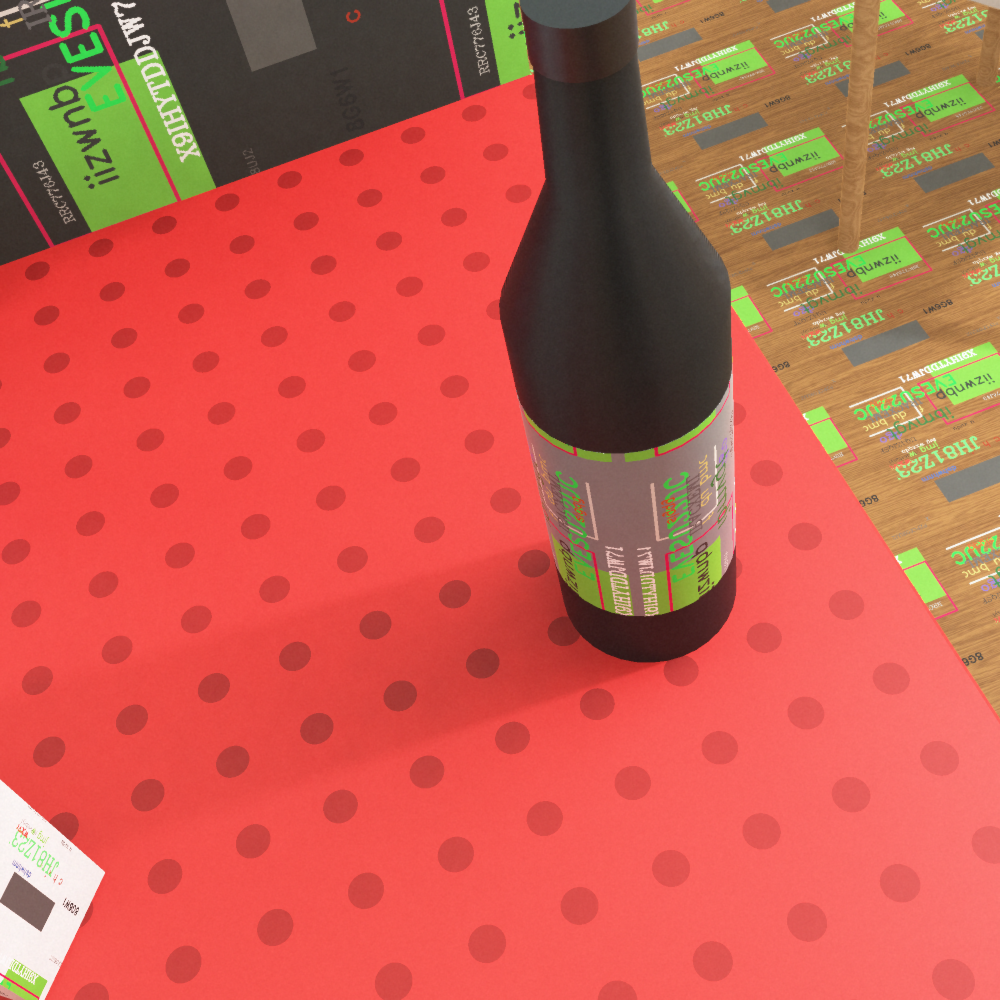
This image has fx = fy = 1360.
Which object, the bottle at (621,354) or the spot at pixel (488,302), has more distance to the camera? The spot at pixel (488,302).
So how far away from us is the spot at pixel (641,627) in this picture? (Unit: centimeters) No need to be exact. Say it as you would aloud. Fifty-five centimetres.
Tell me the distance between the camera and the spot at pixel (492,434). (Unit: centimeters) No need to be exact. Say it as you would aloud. Sixty-six centimetres.
